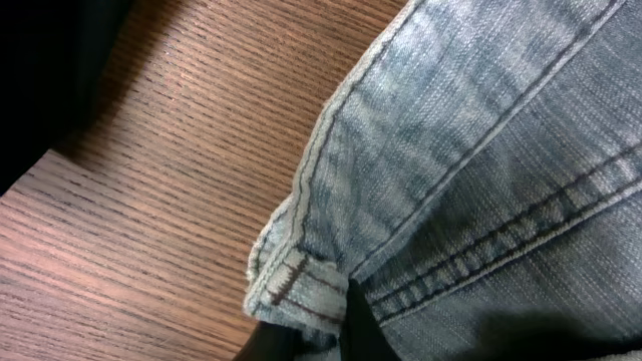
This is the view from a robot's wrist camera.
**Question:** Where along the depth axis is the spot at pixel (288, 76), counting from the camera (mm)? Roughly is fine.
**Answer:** 92 millimetres

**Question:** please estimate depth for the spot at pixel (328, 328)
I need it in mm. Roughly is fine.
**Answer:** 74 millimetres

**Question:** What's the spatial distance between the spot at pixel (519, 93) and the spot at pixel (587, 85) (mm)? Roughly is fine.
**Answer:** 21 millimetres

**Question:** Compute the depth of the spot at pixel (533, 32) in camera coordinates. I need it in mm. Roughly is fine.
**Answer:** 89 millimetres

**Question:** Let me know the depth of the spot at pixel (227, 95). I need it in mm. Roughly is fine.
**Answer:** 91 millimetres

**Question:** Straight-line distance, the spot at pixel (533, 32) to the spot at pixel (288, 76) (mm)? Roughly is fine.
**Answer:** 69 millimetres

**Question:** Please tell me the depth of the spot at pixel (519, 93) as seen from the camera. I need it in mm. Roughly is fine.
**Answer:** 93 millimetres

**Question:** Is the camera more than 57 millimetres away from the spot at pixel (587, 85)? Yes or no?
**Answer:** yes

